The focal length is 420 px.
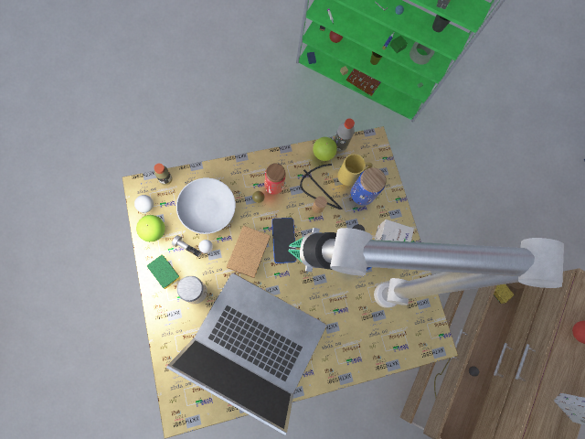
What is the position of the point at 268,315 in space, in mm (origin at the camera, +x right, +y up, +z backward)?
(-74, -292, -1293)

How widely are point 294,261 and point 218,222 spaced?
275mm

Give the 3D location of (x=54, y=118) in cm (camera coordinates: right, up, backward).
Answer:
(-131.2, 55.6, -232.9)

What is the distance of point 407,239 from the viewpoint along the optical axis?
51.50 inches

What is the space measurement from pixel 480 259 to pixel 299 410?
5.452 ft

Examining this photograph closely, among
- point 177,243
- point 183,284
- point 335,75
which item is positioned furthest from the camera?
point 335,75

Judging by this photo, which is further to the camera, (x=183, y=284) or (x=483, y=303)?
(x=483, y=303)

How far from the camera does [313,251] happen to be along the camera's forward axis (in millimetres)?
772

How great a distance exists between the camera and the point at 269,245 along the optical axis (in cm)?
136.1

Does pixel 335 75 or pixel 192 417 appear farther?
pixel 335 75

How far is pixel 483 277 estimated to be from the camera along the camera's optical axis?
30.85 inches

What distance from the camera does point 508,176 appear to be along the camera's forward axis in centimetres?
247.2

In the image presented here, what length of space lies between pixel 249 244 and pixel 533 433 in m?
1.14

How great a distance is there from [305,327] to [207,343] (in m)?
0.30

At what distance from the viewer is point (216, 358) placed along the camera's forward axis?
121.1 cm

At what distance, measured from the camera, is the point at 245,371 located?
1221 millimetres

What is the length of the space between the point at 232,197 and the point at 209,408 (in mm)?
632

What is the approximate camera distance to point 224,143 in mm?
2376

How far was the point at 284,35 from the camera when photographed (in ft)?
8.50

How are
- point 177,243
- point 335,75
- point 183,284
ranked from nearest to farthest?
1. point 183,284
2. point 177,243
3. point 335,75

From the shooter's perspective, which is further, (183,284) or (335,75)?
(335,75)

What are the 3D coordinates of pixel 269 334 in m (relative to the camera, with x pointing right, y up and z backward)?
(-0.070, -0.347, -1.278)

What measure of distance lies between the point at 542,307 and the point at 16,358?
233.4 cm
